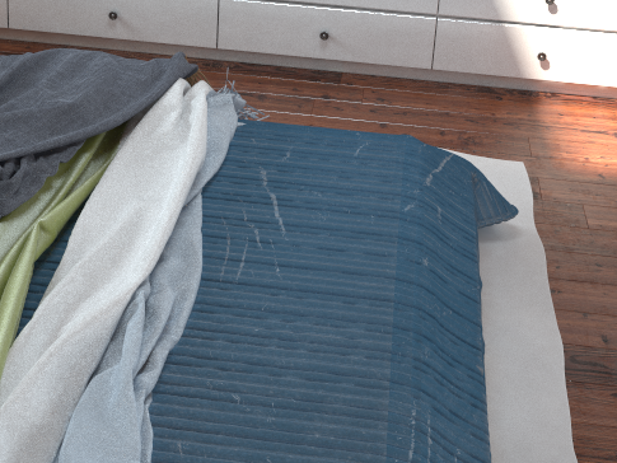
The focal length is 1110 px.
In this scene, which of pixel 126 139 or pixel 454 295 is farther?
pixel 126 139

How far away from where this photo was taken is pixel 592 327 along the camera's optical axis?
111 inches

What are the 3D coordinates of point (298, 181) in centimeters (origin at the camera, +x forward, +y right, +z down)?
(271, -2, -12)

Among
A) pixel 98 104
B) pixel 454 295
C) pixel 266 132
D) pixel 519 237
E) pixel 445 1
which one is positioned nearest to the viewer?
pixel 454 295

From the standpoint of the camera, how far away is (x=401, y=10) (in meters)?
3.83

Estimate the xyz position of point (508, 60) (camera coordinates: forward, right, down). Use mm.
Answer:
(3890, 706, -593)

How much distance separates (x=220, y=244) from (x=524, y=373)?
2.46 feet

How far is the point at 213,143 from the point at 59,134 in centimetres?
38

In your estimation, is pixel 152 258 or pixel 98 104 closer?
pixel 152 258

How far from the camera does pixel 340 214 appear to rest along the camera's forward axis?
102 inches

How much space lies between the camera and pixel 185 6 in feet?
12.8

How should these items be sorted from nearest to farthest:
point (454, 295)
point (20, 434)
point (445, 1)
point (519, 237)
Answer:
point (20, 434)
point (454, 295)
point (519, 237)
point (445, 1)

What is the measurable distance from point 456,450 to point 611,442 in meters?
0.56

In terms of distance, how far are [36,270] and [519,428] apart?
3.46ft

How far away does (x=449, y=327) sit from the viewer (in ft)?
7.73

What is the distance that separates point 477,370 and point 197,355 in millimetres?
557

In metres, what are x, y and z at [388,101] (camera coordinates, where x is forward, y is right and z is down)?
(3.83, 0.28, -0.44)

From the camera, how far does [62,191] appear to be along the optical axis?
8.13 feet

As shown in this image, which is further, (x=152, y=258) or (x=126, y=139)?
(x=126, y=139)

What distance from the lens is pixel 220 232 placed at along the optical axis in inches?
98.4

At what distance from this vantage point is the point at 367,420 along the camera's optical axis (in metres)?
2.03

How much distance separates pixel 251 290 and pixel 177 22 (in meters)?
1.87

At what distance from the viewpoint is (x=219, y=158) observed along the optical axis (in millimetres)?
2724
